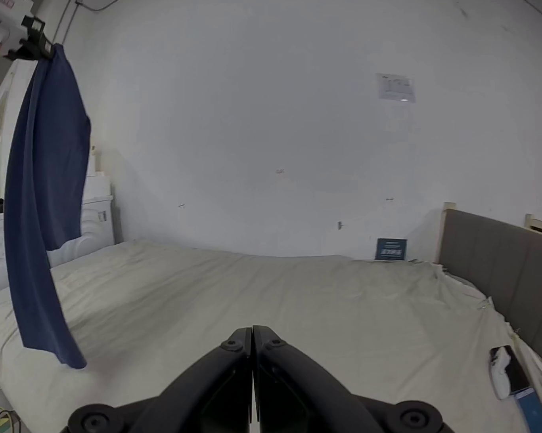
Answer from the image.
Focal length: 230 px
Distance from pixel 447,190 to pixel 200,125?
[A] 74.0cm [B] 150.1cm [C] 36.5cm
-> B
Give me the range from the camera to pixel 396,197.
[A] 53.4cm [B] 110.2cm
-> B
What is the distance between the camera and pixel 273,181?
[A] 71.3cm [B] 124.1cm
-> B
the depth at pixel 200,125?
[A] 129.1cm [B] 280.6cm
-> A
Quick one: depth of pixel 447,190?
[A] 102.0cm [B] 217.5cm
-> A
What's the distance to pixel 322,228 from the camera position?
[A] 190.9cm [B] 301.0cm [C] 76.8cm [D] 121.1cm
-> D
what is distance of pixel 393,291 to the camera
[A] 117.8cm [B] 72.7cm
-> B
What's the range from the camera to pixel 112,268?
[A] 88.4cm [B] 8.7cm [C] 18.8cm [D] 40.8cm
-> A
